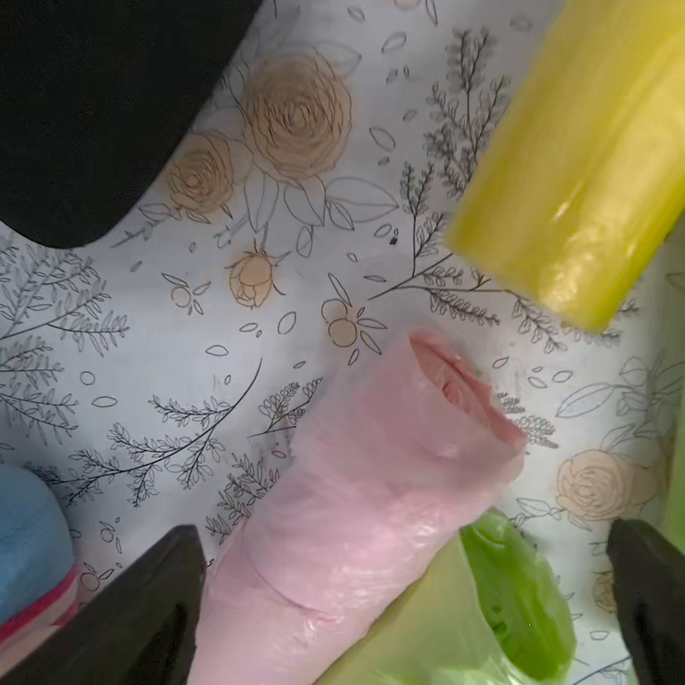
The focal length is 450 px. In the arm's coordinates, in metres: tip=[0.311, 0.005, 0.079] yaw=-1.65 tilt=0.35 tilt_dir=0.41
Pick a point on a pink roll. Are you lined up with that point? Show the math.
Pink roll: at (409, 452)
Going straight down, the gripper lands at: (416, 477)
Error right in the image ≈ -0.001 m
Error up in the image ≈ 0.006 m
Image right, in the arm's axes = (cos(yaw), sin(yaw)) = (cos(-1.65), sin(-1.65)) = (-0.079, -0.997)
Image up, in the arm's axes = (-sin(yaw), cos(yaw)) = (0.997, -0.079)
Move = error right · image right + error up · image up = -0.001 · (-0.079, -0.997) + 0.006 · (0.997, -0.079) = (0.006, 0.001) m
Target = tip + move = (0.311, 0.005) + (0.006, 0.001) = (0.317, 0.006) m
Length of the move = √(0.006² + 0.001²) = 0.006 m
Lined up (within 0.02 m)? 0.006 < 0.02, so yes
